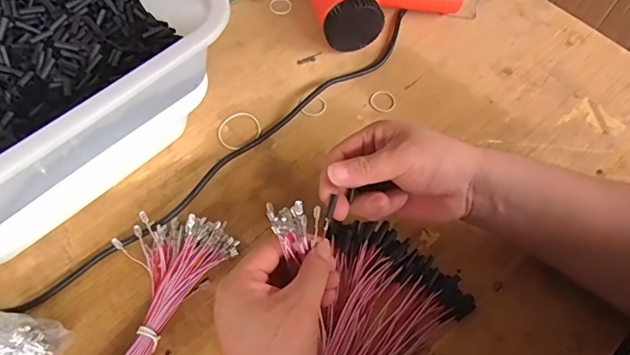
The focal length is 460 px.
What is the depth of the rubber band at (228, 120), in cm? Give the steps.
Edges: (219, 141), (257, 118)
Real size ≈ 4.8 cm
Size in the image = √((257 - 219)² + (141 - 118)²) = 44 px
Distance = focal length · real size / size in the image = 460 · 4.8 / 44 = 50.2 cm
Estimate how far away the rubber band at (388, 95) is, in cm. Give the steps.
Edges: (368, 101), (396, 101)
Real size ≈ 3.1 cm
Size in the image = 396 - 368 = 28 px
Distance = focal length · real size / size in the image = 460 · 3.1 / 28 = 50.9 cm
